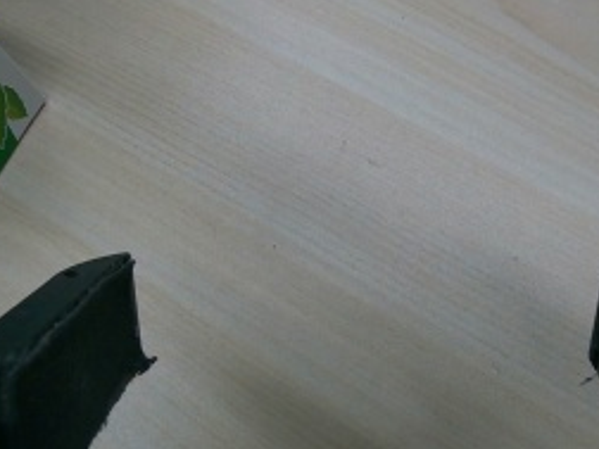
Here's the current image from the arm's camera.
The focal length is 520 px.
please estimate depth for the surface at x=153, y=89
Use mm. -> 163 mm
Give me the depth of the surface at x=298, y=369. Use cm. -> 13.1 cm
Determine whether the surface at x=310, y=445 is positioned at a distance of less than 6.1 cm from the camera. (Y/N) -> N
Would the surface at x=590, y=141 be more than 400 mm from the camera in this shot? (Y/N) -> N
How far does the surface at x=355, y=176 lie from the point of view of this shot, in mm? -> 150 mm
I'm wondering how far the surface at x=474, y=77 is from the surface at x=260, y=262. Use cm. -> 8.8 cm
